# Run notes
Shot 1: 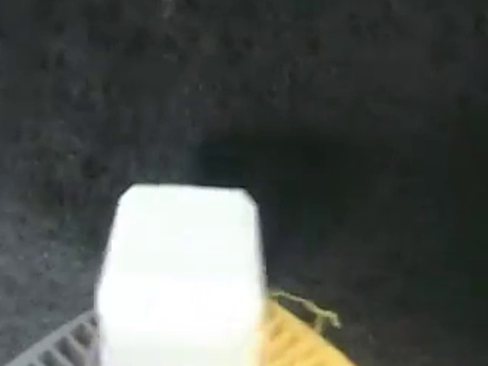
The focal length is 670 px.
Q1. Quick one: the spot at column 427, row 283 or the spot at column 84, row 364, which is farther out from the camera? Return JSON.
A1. {"result": "spot at column 427, row 283"}

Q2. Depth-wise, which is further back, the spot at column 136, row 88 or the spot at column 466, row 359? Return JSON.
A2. {"result": "spot at column 466, row 359"}

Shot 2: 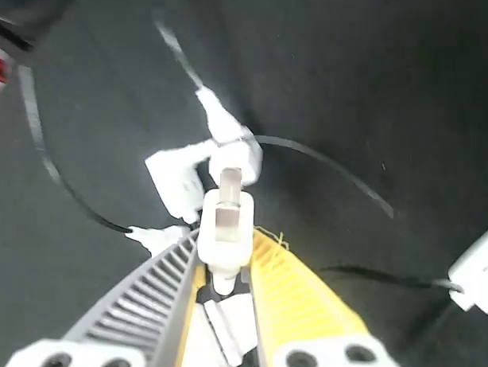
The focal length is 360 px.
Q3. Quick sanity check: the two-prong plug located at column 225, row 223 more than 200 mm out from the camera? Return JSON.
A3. {"result": false}

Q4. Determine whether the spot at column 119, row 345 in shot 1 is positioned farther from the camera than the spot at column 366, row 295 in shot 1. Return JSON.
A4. {"result": false}

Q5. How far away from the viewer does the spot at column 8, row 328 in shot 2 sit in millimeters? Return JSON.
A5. {"result_mm": 372}

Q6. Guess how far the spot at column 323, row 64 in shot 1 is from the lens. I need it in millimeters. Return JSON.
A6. {"result_mm": 122}

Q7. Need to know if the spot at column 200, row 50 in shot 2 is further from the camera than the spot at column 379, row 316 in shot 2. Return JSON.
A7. {"result": true}

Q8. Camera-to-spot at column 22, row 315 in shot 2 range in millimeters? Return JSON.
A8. {"result_mm": 366}

